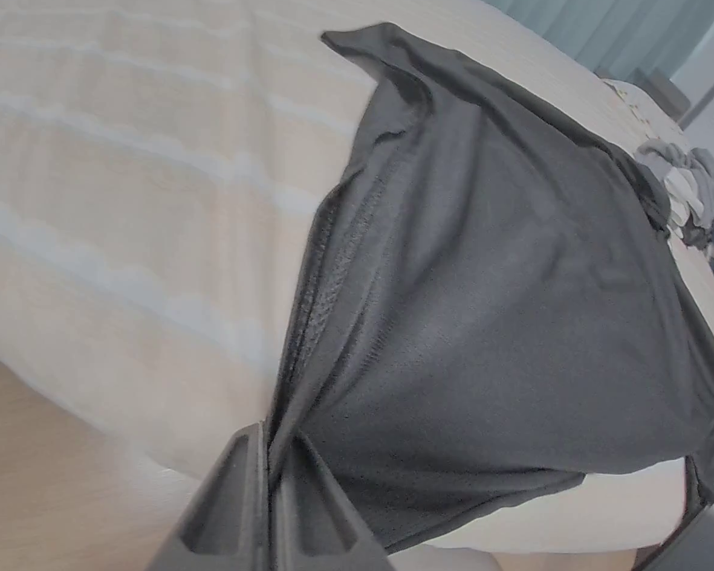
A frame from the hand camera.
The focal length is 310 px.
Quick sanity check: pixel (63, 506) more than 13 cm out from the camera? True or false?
True
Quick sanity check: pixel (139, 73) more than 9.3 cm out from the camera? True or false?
True
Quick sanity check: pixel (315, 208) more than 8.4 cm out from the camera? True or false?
True
